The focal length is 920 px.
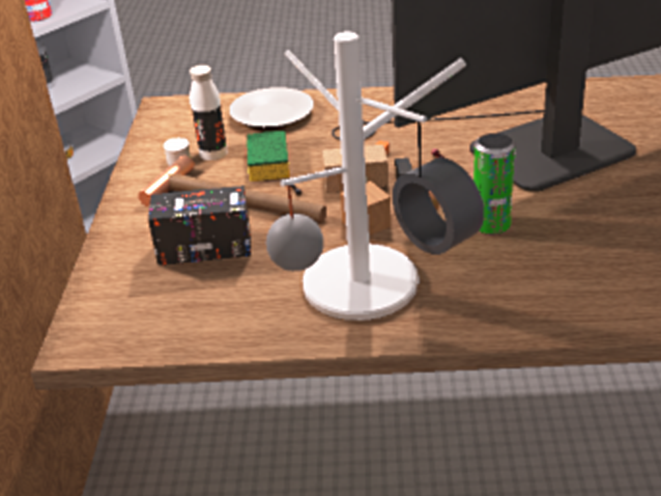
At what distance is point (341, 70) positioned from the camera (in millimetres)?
1000

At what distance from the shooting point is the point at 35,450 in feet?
5.079

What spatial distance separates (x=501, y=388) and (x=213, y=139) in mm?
849

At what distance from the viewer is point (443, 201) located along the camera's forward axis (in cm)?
97.5

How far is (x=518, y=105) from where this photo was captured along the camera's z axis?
1.562 m

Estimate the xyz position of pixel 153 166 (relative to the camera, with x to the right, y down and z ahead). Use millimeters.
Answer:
(-277, -127, 1466)

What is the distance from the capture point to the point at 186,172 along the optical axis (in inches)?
55.99

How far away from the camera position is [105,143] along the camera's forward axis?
2.460m

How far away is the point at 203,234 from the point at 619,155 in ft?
2.101

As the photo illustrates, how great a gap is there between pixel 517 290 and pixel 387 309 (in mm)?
170

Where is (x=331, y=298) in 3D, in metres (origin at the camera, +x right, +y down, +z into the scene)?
(0.001, 0.062, 1.143)

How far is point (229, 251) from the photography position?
4.081ft

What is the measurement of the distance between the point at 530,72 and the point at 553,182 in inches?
6.44

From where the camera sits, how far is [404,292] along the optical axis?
3.749ft

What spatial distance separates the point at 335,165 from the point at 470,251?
0.251 meters

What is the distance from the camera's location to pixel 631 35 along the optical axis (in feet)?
4.522

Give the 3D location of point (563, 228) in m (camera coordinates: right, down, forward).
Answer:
(0.321, -0.027, 1.256)
